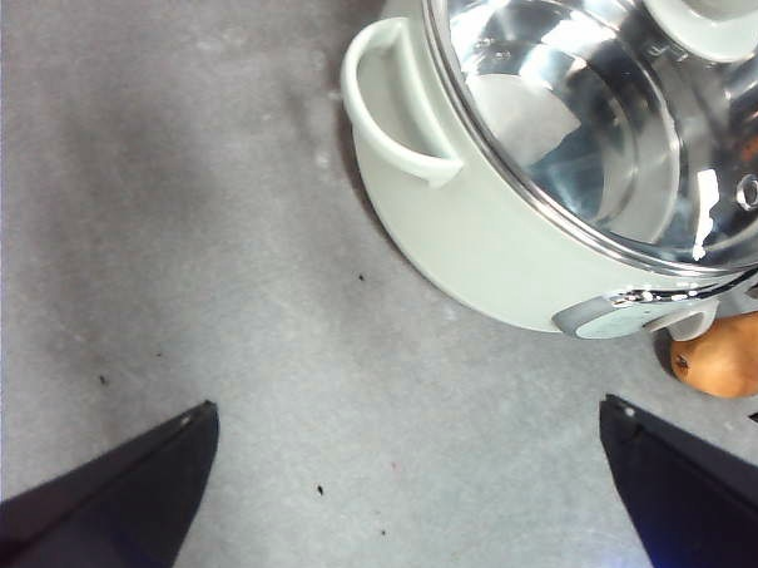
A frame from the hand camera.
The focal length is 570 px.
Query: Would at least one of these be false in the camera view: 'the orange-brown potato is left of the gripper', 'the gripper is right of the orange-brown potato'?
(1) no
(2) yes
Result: 2
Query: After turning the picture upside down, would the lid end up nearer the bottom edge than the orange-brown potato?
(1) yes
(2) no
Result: 1
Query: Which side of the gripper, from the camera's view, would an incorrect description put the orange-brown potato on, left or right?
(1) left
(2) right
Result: 1
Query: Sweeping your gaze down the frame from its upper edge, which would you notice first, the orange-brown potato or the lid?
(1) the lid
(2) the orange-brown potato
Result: 1
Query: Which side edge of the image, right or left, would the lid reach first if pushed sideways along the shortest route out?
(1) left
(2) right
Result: 2
